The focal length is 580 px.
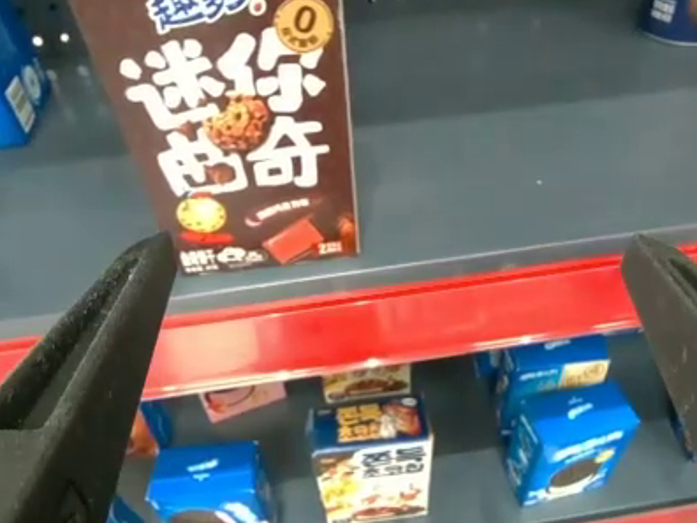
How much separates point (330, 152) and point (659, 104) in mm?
238

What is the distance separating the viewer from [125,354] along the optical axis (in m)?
0.098

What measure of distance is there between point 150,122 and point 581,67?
11.78 inches

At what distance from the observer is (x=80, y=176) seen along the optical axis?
1.116ft

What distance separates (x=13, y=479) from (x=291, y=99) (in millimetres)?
186

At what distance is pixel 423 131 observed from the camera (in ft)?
1.154

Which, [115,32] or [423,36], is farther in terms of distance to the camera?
[423,36]

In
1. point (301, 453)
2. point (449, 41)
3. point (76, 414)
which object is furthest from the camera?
point (301, 453)

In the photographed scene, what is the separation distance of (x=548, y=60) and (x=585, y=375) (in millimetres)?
295

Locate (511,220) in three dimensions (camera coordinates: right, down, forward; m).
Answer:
(0.083, -0.020, 0.294)

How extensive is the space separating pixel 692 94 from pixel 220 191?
1.012ft

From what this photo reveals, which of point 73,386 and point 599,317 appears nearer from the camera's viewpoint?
point 73,386

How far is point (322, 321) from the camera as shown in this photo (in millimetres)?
276

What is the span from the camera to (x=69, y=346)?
3.61 inches

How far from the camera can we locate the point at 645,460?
606 millimetres

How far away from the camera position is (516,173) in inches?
12.63

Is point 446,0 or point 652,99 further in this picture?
point 446,0

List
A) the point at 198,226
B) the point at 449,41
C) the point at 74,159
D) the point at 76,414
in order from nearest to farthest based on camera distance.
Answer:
the point at 76,414 → the point at 198,226 → the point at 74,159 → the point at 449,41

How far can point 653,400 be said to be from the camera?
65.1 cm

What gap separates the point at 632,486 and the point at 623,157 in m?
0.421

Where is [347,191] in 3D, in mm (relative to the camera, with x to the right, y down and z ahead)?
(0, -31, 259)

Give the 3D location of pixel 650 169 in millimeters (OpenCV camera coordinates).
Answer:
(167, -51, 318)

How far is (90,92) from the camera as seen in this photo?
0.405 m
